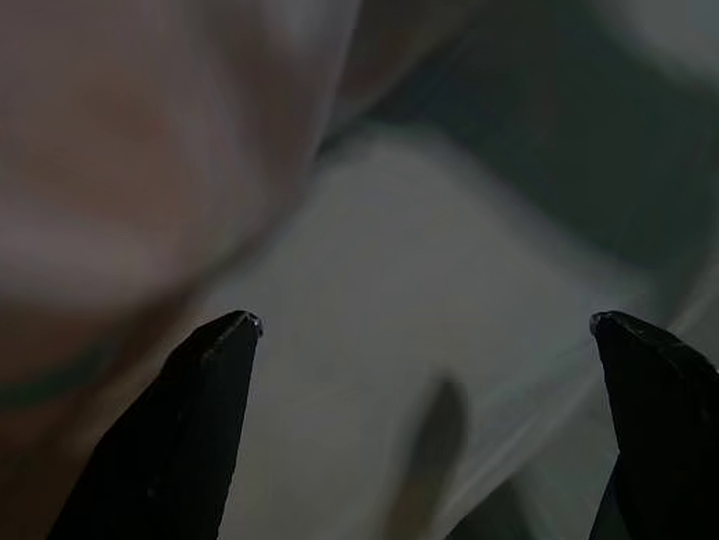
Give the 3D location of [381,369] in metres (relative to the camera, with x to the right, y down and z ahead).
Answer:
(0.006, 0.027, 0.152)

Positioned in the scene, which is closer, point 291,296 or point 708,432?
point 708,432

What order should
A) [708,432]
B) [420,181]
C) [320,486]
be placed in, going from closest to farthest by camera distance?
[708,432]
[320,486]
[420,181]

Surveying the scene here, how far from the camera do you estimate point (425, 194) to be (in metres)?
0.18

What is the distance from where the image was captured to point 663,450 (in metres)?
0.08

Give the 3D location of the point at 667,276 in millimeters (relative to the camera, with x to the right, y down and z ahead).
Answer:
(115, 3, 205)

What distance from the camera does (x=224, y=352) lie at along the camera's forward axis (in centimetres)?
9.4

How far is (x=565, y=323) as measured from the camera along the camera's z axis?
0.18 metres

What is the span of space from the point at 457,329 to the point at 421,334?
1.2cm

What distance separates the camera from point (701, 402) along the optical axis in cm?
7.5

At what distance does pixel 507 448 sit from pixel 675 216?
0.12 m

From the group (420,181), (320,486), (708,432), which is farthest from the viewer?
(420,181)

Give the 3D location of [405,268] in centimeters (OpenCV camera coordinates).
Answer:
(1.4, 0.0, 16.4)

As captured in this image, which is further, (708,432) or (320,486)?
(320,486)

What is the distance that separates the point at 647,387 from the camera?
0.09m

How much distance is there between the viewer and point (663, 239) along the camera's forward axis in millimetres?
210

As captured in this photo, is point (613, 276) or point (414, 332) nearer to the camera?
point (414, 332)

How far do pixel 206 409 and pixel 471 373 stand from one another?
0.10 metres

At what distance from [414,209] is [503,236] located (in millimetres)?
32

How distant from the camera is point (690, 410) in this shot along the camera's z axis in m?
0.08

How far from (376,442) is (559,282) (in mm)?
82

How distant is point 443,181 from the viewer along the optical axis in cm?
18.4
